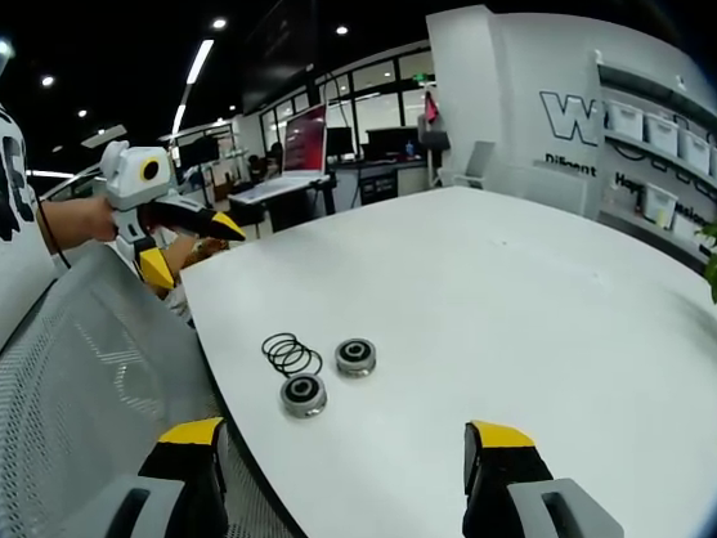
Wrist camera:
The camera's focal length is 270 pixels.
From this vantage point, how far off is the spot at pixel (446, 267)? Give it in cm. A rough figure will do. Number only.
46
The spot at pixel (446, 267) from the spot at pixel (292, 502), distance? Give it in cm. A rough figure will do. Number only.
42
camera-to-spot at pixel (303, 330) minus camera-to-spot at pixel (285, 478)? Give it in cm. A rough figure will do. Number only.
17
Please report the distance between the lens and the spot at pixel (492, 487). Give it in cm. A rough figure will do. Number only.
7
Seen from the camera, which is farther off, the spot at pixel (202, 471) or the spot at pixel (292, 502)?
spot at pixel (292, 502)
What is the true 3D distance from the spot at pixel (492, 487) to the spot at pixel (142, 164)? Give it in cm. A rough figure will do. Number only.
38
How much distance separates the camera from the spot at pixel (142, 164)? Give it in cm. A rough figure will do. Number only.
21
